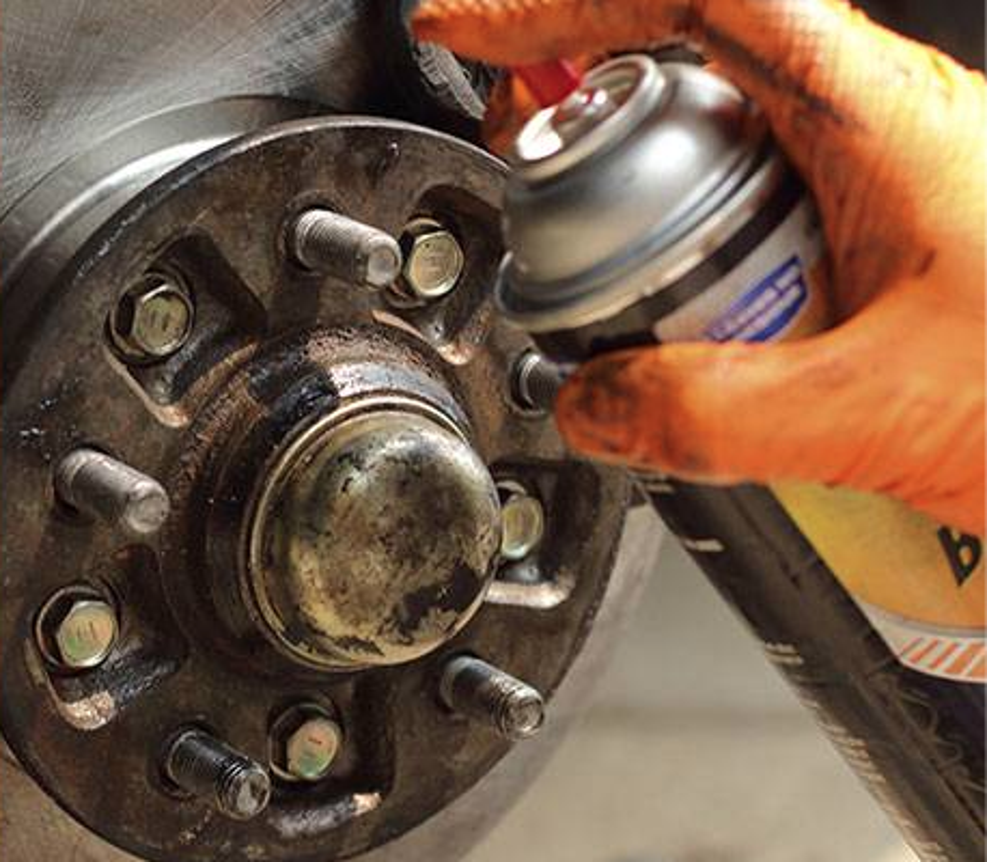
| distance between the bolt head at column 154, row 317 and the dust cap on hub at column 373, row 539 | 3 inches |
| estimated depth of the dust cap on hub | 24 inches |
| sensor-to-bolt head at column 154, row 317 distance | 24 inches |
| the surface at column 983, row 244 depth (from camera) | 21 inches |
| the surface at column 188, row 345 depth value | 24 inches |
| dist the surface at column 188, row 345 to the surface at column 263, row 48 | 3 inches |
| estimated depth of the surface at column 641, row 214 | 21 inches |
